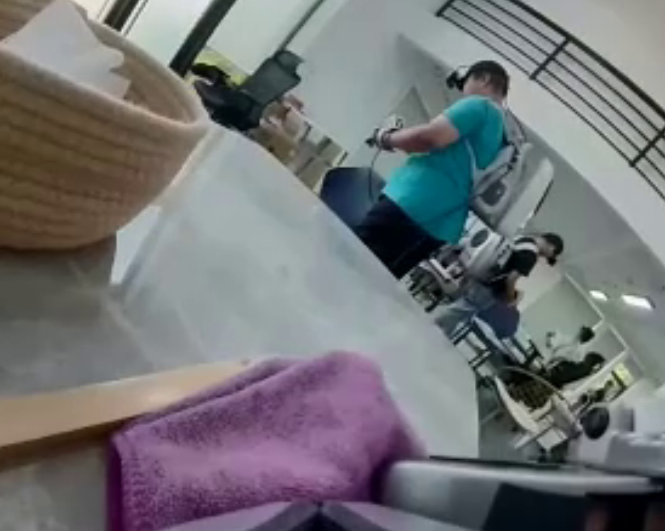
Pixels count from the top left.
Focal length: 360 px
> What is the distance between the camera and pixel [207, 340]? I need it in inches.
8.0 inches
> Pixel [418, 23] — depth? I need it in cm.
454.5 centimeters
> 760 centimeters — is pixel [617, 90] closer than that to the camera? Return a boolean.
true
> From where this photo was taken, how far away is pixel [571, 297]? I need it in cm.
499.9 centimeters
